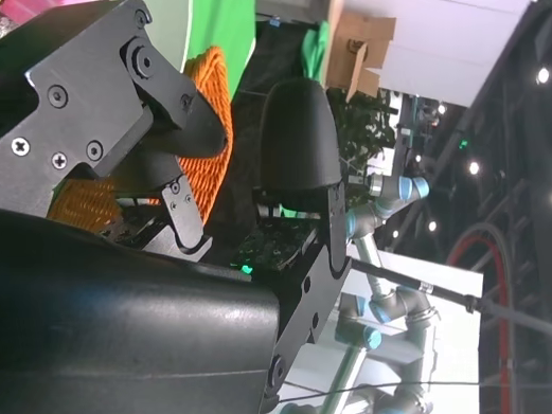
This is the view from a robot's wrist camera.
**Which has the lower depth value, the spot at pixel column 2, row 105 or the spot at pixel column 528, row 337? Reply in plain English.**
The spot at pixel column 2, row 105.

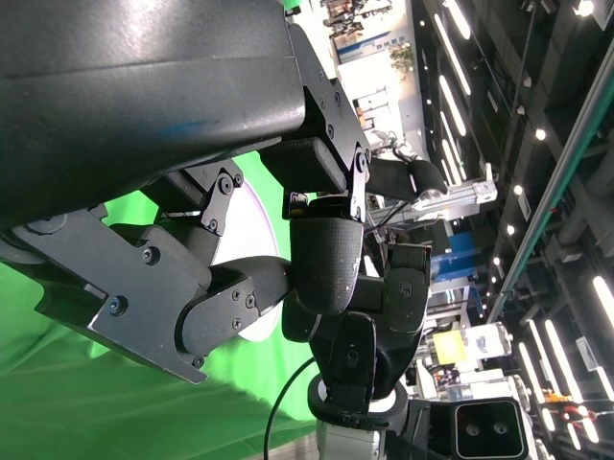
**Which has the lower depth value, the spot at pixel column 547, row 284 or the spot at pixel column 589, row 171? Reply in plain English.**
The spot at pixel column 589, row 171.

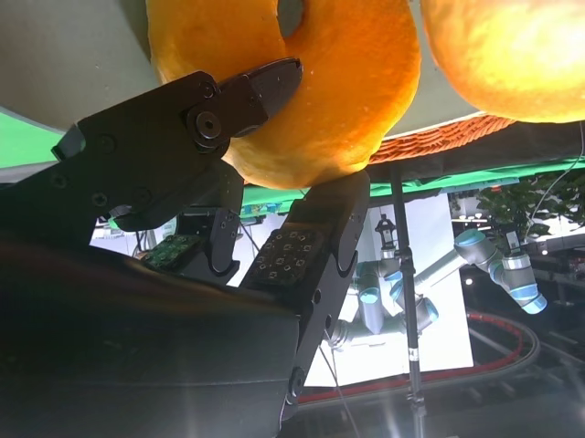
**Which has the lower depth value, the spot at pixel column 166, row 161 or the spot at pixel column 506, row 307? Reply in plain English.**
The spot at pixel column 166, row 161.

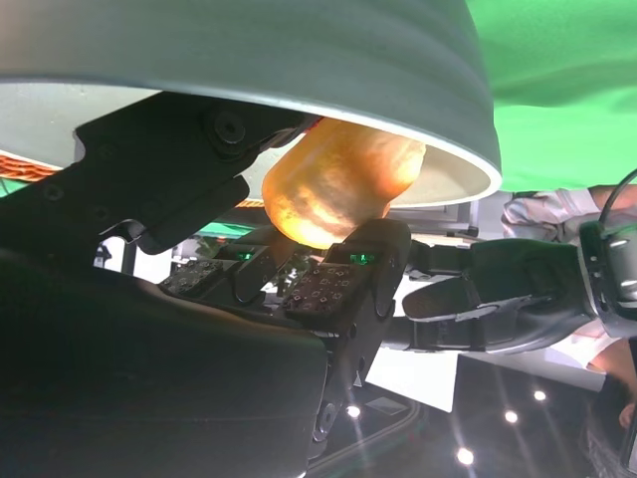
**Which has the lower depth value, the spot at pixel column 547, row 175 or the spot at pixel column 549, row 220? Reply in plain English.**
The spot at pixel column 547, row 175.

